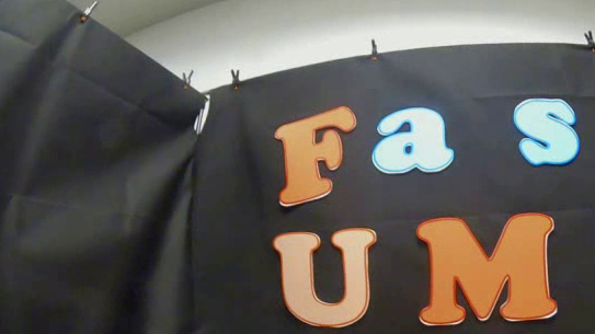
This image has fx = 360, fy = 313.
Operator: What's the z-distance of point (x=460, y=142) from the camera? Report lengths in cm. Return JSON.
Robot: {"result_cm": 88}
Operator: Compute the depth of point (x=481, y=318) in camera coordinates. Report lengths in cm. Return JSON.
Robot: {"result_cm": 67}
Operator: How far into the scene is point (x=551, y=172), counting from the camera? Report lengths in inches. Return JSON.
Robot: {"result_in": 30}
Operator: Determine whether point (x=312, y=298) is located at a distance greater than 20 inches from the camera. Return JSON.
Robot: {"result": true}
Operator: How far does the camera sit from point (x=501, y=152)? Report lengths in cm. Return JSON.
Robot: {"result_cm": 83}
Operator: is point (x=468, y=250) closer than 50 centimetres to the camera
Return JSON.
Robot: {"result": false}
